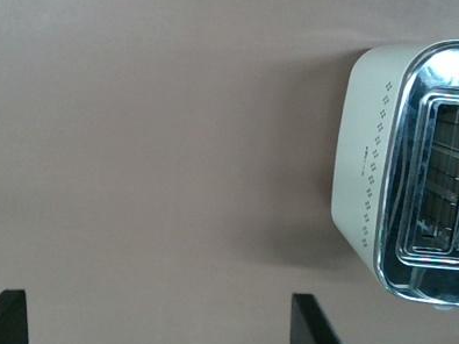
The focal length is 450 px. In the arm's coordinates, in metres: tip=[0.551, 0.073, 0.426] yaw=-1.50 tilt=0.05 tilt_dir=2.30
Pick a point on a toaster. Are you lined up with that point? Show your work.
Toaster: pixel (446, 165)
Going straight down, the gripper lands at: (194, 136)
Offset right in the picture ≈ 0.250 m
Offset up in the picture ≈ -0.009 m
Picture right, in the arm's axes = (cos(yaw), sin(yaw)) = (cos(-1.50), sin(-1.50)) = (0.071, -0.997)
Picture up, in the arm's axes = (-sin(yaw), cos(yaw)) = (0.997, 0.071)
Move = offset right × picture right + offset up × picture up = 0.250 × (0.071, -0.997) + (-0.009) × (0.997, 0.071) = (0.009, -0.250) m
Target = tip + move = (0.551, 0.073) + (0.009, -0.250) = (0.560, -0.177) m
Length of the move = √(0.009² + (-0.250)²) = 0.250 m
Lined up (within 0.02 m)? 0.250 ≥ 0.02, so no
